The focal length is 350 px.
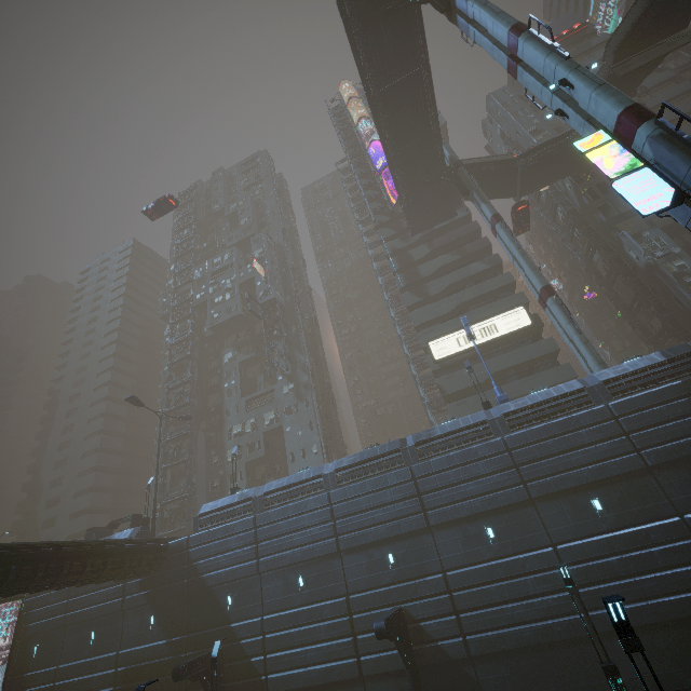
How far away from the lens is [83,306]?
76.4 meters

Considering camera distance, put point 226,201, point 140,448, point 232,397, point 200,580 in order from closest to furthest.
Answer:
point 200,580 → point 232,397 → point 140,448 → point 226,201

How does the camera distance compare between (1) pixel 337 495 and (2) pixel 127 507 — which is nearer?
(1) pixel 337 495

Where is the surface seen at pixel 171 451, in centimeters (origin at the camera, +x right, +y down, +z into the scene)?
(-2381, 1452, 4719)

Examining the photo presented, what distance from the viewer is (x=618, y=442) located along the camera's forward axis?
1895cm

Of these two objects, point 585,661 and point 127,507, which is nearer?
point 585,661

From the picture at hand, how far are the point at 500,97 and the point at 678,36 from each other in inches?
1058

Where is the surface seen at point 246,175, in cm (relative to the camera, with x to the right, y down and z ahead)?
(-2128, -3664, 7444)

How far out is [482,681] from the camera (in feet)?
55.9

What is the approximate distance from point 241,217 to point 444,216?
40032 millimetres

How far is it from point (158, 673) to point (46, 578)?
10111mm

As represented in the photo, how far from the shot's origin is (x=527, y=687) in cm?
1639

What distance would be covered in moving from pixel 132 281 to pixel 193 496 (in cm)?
5412

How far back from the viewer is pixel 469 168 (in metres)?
38.8

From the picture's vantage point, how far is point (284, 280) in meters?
55.7

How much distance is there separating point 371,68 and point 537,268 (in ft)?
70.7

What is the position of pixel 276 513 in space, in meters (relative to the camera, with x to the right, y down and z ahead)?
(-4.86, 11.90, 24.48)

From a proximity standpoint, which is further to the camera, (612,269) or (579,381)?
(612,269)

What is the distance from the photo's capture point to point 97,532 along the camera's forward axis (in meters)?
33.4

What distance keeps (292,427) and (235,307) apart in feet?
69.7

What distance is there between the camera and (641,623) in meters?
15.8

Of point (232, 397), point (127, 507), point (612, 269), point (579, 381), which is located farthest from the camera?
point (127, 507)

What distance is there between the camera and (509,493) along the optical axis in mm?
19812
